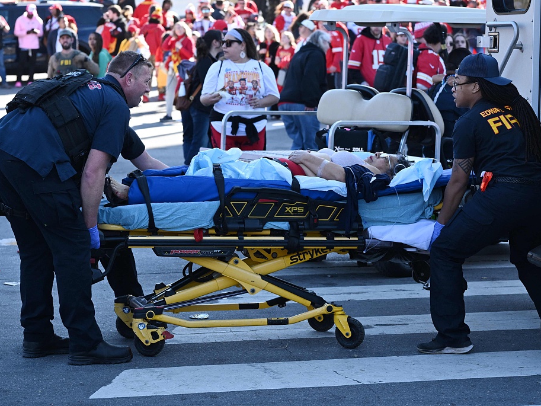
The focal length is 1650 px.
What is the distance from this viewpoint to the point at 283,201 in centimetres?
1032

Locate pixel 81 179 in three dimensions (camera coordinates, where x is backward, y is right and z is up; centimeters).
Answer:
(-966, -110, 14)

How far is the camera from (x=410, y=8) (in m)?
17.2

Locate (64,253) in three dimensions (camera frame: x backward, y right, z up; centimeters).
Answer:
(-969, -120, -29)

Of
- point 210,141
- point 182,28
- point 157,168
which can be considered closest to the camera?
point 157,168

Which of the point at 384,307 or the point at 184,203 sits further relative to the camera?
the point at 384,307

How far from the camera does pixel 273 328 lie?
38.2ft

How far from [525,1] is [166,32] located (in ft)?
90.1

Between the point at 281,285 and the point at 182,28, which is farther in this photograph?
the point at 182,28

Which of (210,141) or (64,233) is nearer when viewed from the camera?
(64,233)

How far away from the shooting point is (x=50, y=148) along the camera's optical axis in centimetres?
945

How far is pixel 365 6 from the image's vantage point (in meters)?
17.9

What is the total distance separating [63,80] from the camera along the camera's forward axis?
32.5 ft

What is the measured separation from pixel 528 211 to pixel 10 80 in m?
41.2

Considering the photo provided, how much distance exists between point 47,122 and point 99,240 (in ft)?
2.76

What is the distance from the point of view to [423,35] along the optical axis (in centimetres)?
2160

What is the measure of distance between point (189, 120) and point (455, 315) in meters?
13.4

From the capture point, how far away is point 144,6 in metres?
49.6

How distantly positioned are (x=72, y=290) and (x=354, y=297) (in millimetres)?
4046

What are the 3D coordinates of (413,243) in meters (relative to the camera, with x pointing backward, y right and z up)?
(-10.56, 0.92, -0.26)

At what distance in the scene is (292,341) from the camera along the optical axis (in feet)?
36.2

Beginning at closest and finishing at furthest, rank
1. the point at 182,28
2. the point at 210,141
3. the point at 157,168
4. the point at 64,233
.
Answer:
1. the point at 64,233
2. the point at 157,168
3. the point at 210,141
4. the point at 182,28

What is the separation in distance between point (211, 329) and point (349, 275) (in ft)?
11.6
